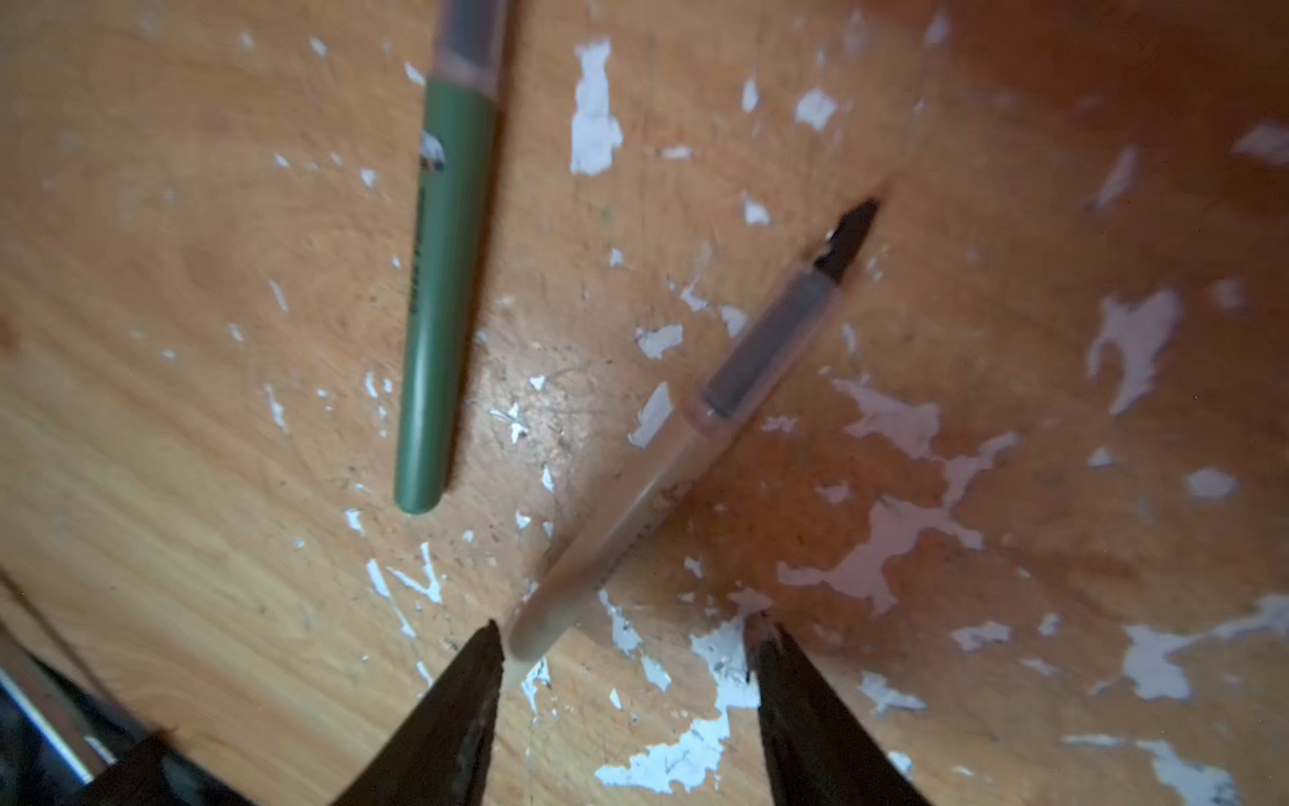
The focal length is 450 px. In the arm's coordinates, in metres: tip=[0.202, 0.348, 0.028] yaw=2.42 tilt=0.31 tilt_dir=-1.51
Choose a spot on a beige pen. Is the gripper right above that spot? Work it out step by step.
Beige pen: at (695, 434)
Spot straight below the gripper: (636, 607)
Error right in the image ~ 0.014 m
Error up in the image ~ 0.045 m
Image right, in the arm's axes = (cos(yaw), sin(yaw)) = (cos(2.42), sin(2.42)) = (-0.751, 0.661)
Image up, in the arm's axes = (-sin(yaw), cos(yaw)) = (-0.661, -0.751)
Move = error right * image right + error up * image up = 0.014 * (-0.751, 0.661) + 0.045 * (-0.661, -0.751) = (-0.040, -0.025) m
New position = tip + move = (0.202, 0.348) + (-0.040, -0.025) = (0.162, 0.323) m
Distance to move = sqrt((-0.040)**2 + (-0.025)**2) = 0.047 m
Lined up (within 0.02 m)? 0.047 >= 0.02, so no
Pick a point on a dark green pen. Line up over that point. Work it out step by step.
Dark green pen: at (463, 79)
Spot straight below the gripper: (636, 607)
Error right in the image ~ -0.028 m
Error up in the image ~ 0.100 m
Image right, in the arm's axes = (cos(yaw), sin(yaw)) = (cos(2.42), sin(2.42)) = (-0.751, 0.661)
Image up, in the arm's axes = (-sin(yaw), cos(yaw)) = (-0.661, -0.751)
Move = error right * image right + error up * image up = -0.028 * (-0.751, 0.661) + 0.100 * (-0.661, -0.751) = (-0.045, -0.094) m
New position = tip + move = (0.202, 0.348) + (-0.045, -0.094) = (0.157, 0.254) m
Distance to move = sqrt((-0.045)**2 + (-0.094)**2) = 0.104 m
Lined up already (within 0.02 m)? 0.104 >= 0.02, so no
